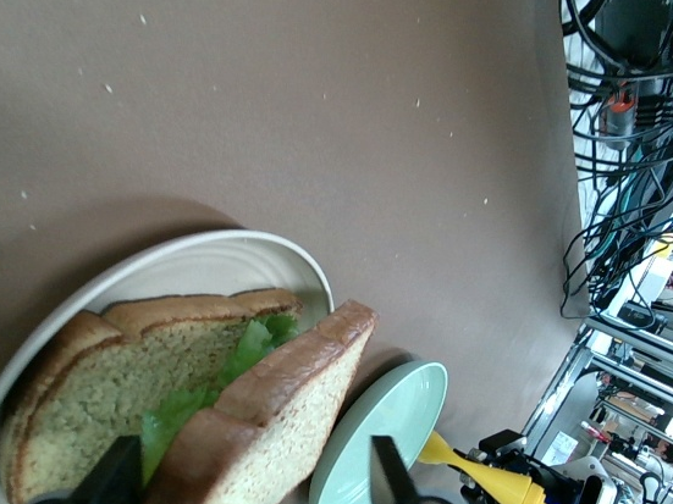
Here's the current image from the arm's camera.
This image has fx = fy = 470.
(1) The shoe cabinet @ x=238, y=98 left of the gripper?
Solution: Shoe cabinet not found.
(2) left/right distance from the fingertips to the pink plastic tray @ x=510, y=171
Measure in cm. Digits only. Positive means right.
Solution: No pink plastic tray in view.
(3) At which pixel can you see the sandwich, and how far away, in cm?
Solution: x=213, y=446, 14.2 cm
